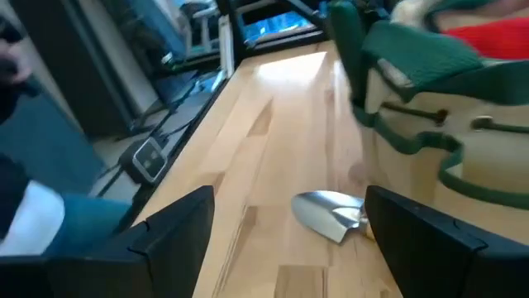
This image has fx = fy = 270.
[INFO] the trowel depth from viewpoint: 9 inches.
[INFO] offset from gripper axis to the trowel: 2 inches right and 3 inches down.
